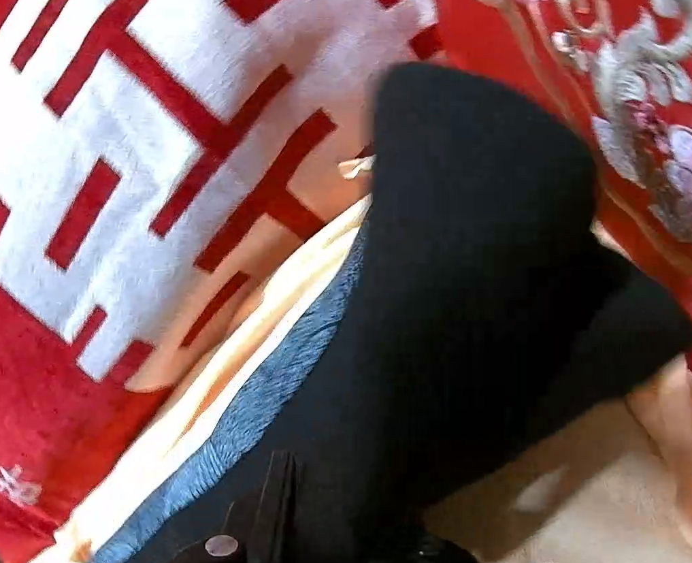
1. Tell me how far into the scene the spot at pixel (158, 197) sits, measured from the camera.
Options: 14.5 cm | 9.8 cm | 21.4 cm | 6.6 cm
21.4 cm
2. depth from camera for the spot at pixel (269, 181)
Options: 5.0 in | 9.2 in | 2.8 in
9.2 in
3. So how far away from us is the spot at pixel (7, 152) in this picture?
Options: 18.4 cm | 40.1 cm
18.4 cm
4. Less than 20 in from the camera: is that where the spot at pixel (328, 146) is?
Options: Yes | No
Yes
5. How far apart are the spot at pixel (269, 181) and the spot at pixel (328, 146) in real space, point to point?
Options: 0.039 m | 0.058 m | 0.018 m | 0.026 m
0.039 m
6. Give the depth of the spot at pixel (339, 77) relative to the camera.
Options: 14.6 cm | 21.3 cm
21.3 cm
